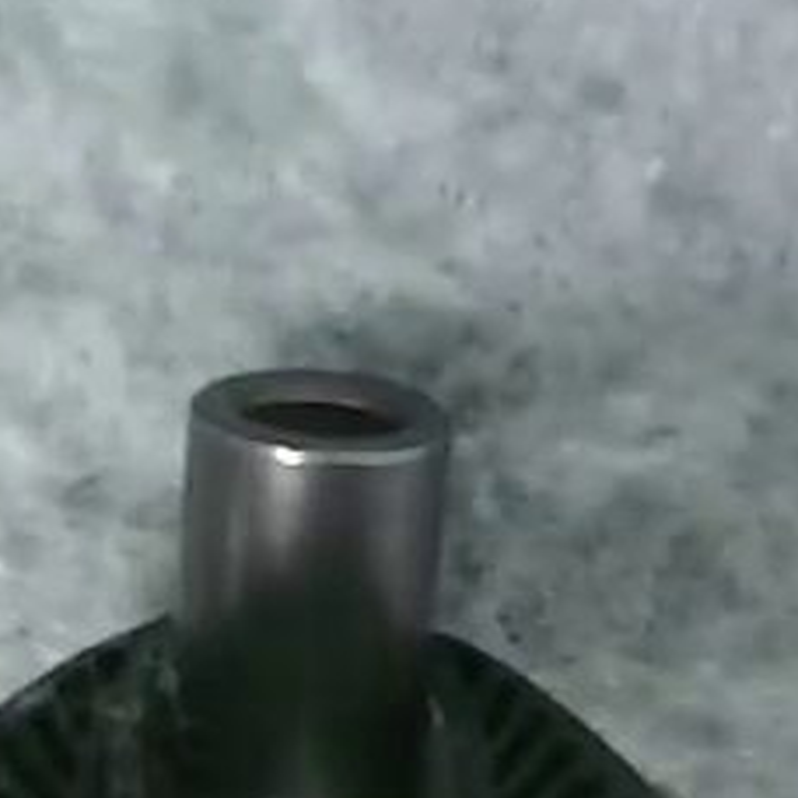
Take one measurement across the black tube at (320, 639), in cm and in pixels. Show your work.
Physical size ≈ 1.7 cm
Opposite edges: (179, 628), (423, 648)
Apparent size = √((423 − 179)² + (648 − 628)²) = 245 px
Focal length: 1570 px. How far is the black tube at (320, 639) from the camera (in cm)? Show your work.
Depth = focal length × physical size / apparent size = 1570 × 1.7 / 245 = 10.9 cm
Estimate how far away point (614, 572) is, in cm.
12.6
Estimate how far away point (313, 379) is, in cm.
11.7
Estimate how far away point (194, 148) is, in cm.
11.6
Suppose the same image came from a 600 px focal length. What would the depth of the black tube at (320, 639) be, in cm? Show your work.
Depth = focal length × physical size / apparent size = 600 × 1.7 / 245 = 4.2 cm
